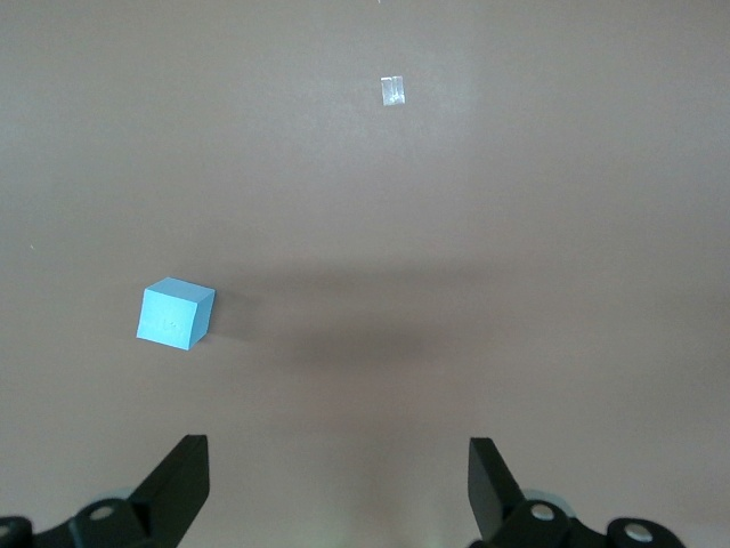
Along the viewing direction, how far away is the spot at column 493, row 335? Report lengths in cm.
Maybe 56.6 cm.
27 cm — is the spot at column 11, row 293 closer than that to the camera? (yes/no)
No
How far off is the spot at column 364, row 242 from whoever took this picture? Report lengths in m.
The depth is 0.539 m.
